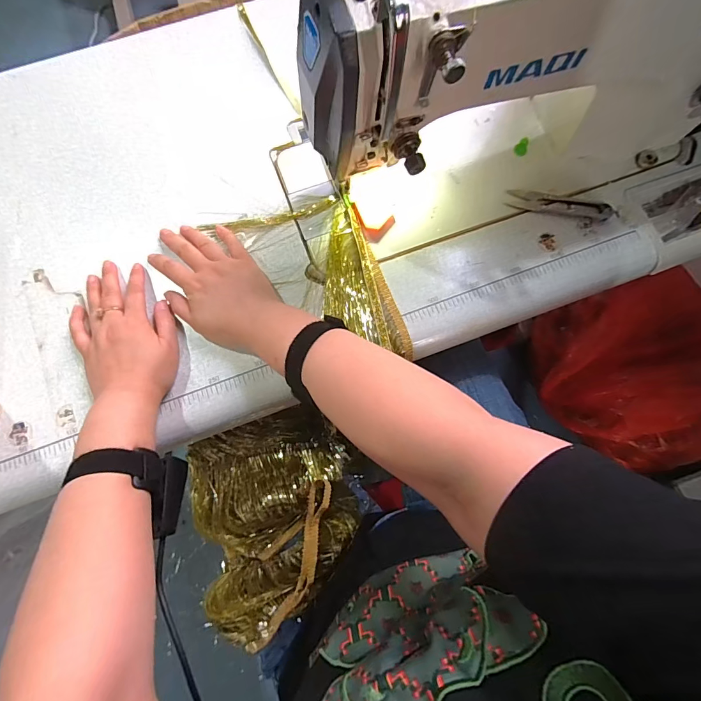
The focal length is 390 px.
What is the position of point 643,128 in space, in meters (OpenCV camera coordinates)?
(0.324, -0.247, 0.443)

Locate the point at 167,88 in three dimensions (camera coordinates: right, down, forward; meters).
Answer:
(-0.236, -0.336, 0.479)

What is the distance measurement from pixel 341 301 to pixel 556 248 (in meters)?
0.258

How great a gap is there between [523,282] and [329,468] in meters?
0.333

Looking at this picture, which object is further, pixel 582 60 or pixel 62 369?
pixel 62 369

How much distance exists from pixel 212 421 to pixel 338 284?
0.199 m

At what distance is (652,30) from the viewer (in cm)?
33.4

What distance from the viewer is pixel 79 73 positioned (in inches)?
18.68

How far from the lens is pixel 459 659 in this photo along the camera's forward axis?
0.224 m

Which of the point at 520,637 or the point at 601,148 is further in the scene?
the point at 601,148

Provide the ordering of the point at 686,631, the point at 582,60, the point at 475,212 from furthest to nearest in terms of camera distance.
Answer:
the point at 475,212 → the point at 582,60 → the point at 686,631

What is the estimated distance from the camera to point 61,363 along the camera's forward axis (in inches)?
15.78

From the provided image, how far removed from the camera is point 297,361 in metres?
0.321

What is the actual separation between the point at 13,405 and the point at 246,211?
32.5cm

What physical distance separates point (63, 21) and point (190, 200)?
1.867 m

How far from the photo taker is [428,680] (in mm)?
213

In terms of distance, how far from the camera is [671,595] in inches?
6.54

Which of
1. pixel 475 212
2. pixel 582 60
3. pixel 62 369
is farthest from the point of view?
pixel 475 212

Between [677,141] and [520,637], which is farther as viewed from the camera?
[677,141]

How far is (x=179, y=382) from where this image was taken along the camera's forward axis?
403 millimetres

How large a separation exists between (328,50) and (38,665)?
15.96 inches

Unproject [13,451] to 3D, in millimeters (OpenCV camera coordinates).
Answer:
(-346, 103, 380)

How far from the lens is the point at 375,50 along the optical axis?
0.809 ft
